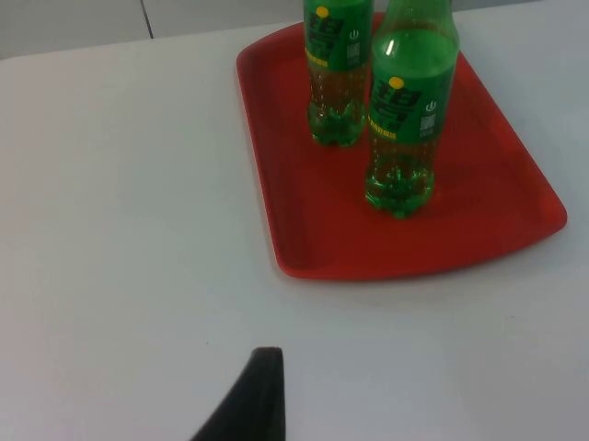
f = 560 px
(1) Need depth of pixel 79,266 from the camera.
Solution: 494 mm.
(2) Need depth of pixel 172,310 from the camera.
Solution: 462 mm.
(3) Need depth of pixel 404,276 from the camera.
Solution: 473 mm.
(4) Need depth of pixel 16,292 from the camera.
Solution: 480 mm.
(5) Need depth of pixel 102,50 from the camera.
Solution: 711 mm.
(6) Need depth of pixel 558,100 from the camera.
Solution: 612 mm.
